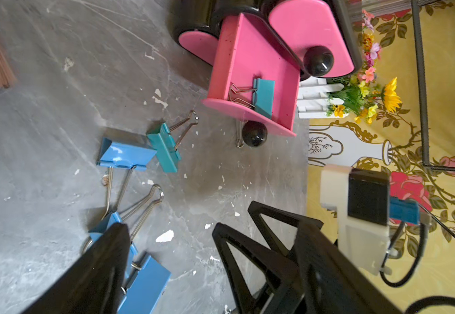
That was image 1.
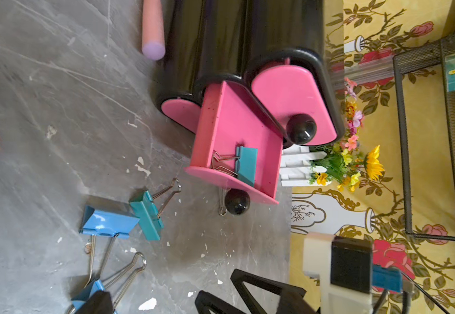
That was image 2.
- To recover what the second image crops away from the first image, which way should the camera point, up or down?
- down
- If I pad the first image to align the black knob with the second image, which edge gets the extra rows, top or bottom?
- top
